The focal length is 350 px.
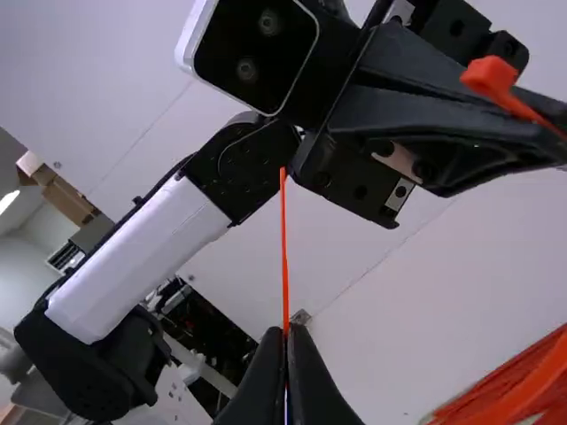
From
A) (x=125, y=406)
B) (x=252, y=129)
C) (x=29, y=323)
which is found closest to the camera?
(x=252, y=129)

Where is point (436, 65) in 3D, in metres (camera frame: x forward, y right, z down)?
(0.108, 0.048, -0.048)

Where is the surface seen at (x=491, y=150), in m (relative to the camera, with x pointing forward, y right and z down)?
(0.108, 0.065, -0.021)

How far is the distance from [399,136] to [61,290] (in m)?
0.292

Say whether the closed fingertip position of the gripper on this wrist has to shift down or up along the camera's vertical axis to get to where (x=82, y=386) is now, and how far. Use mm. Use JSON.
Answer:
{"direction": "down", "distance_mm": 112}

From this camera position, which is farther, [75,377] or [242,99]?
[75,377]

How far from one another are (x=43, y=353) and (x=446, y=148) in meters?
0.332

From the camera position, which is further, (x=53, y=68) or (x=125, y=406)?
(x=53, y=68)

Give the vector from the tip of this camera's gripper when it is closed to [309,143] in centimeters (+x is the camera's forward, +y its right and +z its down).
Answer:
(5.8, 1.0, -6.7)

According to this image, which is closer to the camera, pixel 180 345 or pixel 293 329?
pixel 293 329

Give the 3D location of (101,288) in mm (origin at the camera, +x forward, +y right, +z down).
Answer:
(279, -148, 58)

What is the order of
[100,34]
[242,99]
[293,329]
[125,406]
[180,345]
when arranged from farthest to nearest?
[180,345], [100,34], [125,406], [242,99], [293,329]

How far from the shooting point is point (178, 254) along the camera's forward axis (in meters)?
0.268

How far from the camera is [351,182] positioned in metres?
0.160

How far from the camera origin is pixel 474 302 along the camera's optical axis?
0.591 m

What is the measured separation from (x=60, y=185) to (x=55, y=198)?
110 mm

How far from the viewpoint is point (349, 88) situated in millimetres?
139

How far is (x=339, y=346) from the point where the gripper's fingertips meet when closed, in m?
0.714

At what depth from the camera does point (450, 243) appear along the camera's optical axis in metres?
0.737

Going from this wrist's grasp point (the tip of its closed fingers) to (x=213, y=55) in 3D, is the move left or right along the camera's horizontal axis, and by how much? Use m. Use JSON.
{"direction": "left", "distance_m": 0.025}

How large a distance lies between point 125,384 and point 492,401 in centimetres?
45.5

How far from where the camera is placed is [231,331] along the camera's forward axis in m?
2.003

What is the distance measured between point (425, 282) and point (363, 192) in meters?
0.615

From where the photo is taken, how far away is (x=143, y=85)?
0.720 meters

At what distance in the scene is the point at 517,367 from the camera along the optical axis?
0.464 m

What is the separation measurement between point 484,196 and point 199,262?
672 mm

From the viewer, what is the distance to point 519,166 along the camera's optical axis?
0.318 ft
